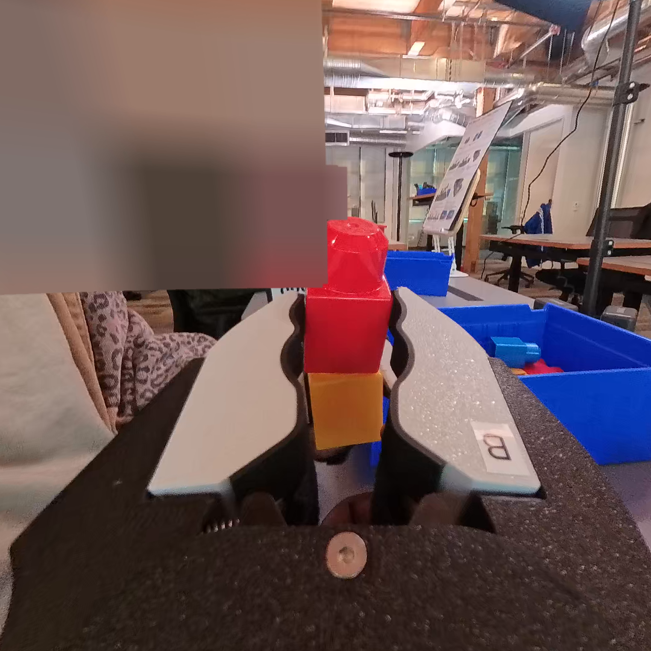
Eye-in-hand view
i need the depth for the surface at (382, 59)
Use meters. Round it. 4.15 meters
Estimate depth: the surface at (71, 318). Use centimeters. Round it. 28 centimeters
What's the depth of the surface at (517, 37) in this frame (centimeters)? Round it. 409 centimeters
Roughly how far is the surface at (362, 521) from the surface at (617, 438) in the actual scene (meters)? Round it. 0.24 meters
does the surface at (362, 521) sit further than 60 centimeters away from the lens no
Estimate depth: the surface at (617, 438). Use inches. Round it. 11 inches
